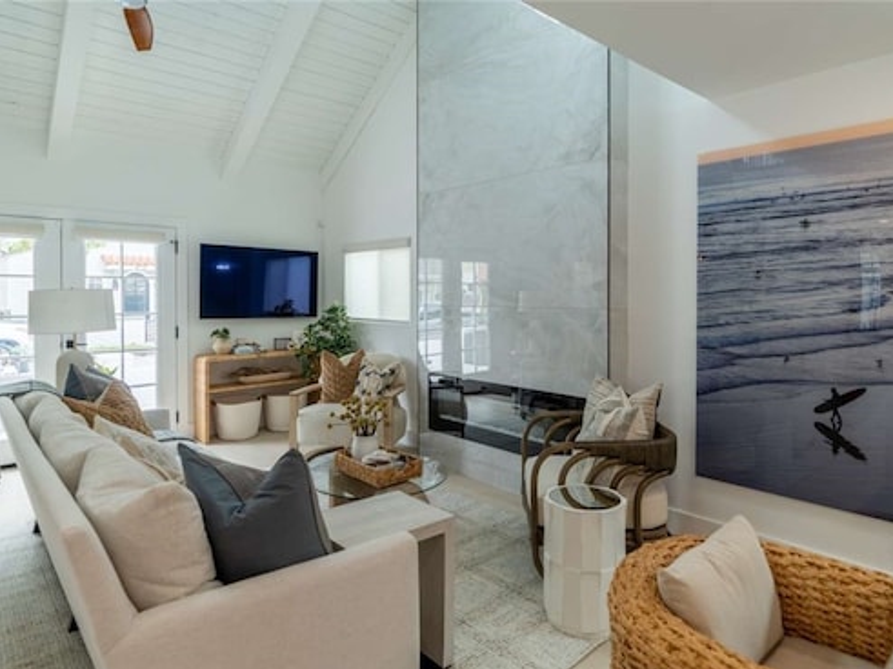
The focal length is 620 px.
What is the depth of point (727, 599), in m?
1.41
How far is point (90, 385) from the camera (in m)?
3.47
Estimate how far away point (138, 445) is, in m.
2.34
